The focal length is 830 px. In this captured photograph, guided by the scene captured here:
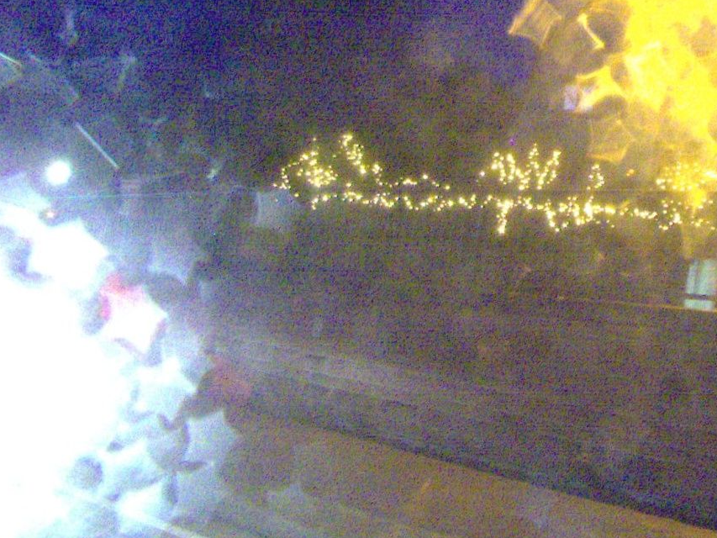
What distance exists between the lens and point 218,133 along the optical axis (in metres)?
42.9

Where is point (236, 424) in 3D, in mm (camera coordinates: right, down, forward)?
(-1405, 1788, 10210)

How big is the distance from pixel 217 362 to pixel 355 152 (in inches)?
429

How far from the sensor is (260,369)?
10209 millimetres

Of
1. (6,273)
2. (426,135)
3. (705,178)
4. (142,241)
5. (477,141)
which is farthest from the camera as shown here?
(477,141)

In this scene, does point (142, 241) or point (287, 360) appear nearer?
point (287, 360)

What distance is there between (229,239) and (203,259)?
1.48 feet

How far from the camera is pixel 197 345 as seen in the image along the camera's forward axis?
37.0 feet

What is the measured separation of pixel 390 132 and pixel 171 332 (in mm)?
11205

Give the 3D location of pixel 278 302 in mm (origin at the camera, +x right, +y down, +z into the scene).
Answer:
(-900, 386, 10104)

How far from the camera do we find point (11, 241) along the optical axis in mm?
5309

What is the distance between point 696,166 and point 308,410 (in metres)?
12.8

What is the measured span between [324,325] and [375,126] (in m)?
12.8

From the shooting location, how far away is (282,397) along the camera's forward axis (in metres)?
9.69

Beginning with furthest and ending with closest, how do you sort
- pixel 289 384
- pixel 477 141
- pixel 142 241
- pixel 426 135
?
pixel 477 141
pixel 426 135
pixel 142 241
pixel 289 384

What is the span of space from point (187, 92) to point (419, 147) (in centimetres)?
2347

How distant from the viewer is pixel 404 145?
21483 mm

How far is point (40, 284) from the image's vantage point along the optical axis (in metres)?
5.38

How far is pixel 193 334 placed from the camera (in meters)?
11.4

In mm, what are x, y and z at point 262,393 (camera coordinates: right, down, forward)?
(-1092, 1416, 10065)

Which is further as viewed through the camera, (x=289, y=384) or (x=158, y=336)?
(x=158, y=336)

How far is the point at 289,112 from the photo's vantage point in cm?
3791

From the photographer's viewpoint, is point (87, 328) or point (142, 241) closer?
point (87, 328)
